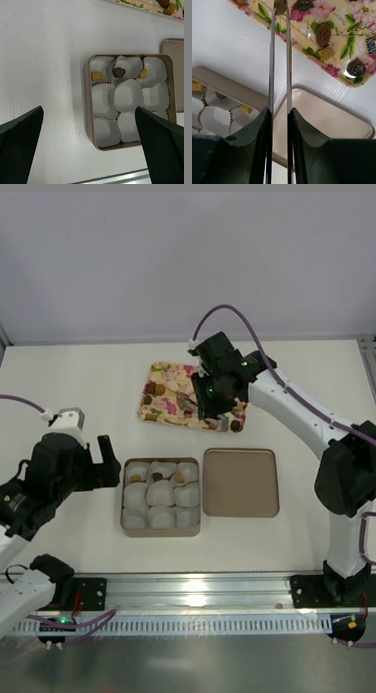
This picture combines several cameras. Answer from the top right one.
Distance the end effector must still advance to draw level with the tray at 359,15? 0.152 m.
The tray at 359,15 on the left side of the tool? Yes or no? No.
